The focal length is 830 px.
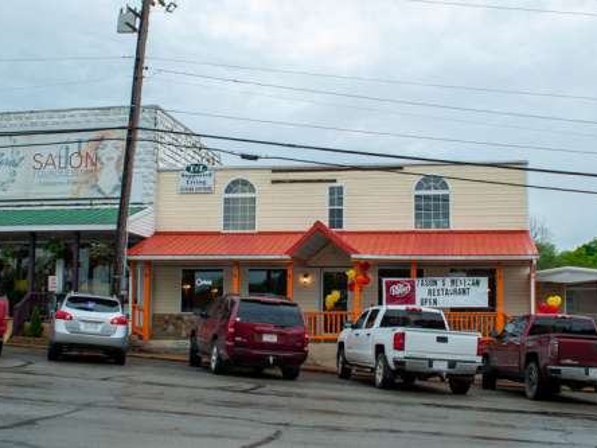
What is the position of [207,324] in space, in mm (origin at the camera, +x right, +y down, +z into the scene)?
(-2126, 2367, 19648)

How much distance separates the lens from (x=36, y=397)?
12508mm

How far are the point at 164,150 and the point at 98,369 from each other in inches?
489

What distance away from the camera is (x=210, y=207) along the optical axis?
28.1m

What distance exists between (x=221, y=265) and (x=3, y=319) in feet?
30.8

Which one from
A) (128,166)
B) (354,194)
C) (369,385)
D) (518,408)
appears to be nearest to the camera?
(518,408)

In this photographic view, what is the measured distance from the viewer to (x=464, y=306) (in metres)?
23.7

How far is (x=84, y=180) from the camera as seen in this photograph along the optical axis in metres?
28.4

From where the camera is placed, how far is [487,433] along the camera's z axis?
1094 cm

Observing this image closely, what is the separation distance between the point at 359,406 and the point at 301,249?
38.9 ft

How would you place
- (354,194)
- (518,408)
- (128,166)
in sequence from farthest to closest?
1. (354,194)
2. (128,166)
3. (518,408)

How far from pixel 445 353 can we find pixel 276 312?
12.6 ft

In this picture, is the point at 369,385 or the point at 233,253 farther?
the point at 233,253

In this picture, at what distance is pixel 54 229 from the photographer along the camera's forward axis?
26.3 meters

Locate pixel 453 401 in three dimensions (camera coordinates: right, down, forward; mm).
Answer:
(2870, 3281, 15268)

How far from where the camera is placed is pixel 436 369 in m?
16.6

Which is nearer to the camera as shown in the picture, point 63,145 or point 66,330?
point 66,330

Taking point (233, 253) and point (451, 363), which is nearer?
point (451, 363)

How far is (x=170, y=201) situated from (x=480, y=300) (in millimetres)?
11050

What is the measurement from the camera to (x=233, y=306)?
715 inches

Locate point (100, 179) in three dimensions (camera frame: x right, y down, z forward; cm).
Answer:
(-664, -149, 2824)

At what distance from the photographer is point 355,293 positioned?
24.4 m

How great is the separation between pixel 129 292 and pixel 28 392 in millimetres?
13792
